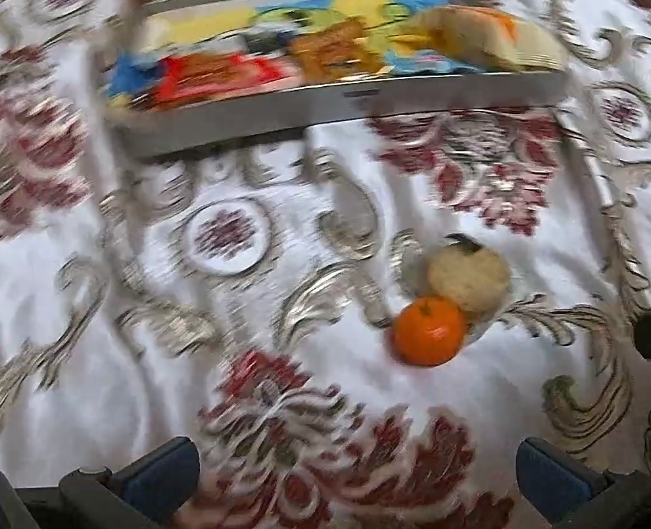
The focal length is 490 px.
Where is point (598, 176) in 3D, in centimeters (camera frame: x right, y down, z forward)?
(19.4, -6.8, 31.2)

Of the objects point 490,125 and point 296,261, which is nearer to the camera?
point 296,261

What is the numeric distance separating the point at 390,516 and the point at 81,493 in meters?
0.130

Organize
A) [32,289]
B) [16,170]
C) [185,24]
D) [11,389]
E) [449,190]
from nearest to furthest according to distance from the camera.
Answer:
[11,389], [32,289], [16,170], [449,190], [185,24]

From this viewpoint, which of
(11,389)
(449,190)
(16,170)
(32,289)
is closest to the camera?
(11,389)

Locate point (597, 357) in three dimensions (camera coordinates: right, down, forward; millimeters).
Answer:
(139, 45, 221)

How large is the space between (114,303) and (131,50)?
26.2 cm

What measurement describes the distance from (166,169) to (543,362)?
28.3 cm

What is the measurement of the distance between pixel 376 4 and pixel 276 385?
45.8 centimetres

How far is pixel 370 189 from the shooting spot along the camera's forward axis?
0.313 meters

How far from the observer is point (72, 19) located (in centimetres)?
34.1

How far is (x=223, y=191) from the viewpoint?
34.1cm

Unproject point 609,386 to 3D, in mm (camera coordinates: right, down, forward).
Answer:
(139, 57, 207)

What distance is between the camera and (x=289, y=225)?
28.7cm

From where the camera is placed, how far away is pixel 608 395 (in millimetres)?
205

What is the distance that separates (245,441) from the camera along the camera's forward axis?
20.7 centimetres

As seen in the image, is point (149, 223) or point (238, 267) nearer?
point (238, 267)

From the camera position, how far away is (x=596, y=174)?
31.4 cm

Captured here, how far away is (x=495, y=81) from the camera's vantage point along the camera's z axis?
345mm

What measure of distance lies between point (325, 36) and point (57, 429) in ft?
1.147

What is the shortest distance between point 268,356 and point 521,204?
0.673 feet

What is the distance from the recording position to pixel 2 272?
0.233 m
